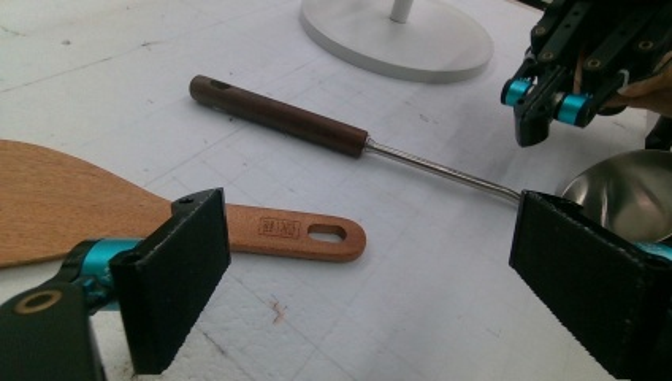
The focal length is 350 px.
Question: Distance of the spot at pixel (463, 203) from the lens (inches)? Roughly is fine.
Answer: 9 in

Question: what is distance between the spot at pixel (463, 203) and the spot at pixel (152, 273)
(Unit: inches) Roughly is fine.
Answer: 8 in

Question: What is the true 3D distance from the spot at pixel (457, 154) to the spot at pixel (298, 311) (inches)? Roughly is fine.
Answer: 6 in

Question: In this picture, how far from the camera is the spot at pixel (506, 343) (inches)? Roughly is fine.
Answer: 6 in

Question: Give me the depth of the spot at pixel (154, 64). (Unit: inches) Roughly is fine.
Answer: 10 in

